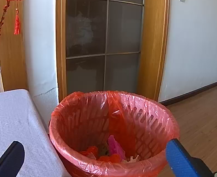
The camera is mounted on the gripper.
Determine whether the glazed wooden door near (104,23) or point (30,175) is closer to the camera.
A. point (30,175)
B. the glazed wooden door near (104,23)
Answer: A.
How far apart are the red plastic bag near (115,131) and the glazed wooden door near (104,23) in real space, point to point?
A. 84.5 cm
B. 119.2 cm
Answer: B.
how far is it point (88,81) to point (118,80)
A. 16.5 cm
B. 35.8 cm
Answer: B.
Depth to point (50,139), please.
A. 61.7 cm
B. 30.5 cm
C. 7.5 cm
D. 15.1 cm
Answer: B.
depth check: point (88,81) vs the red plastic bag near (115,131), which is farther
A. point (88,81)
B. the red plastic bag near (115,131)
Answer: A.
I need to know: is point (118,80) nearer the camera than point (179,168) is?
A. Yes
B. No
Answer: B.
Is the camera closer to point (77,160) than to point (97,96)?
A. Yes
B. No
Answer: A.
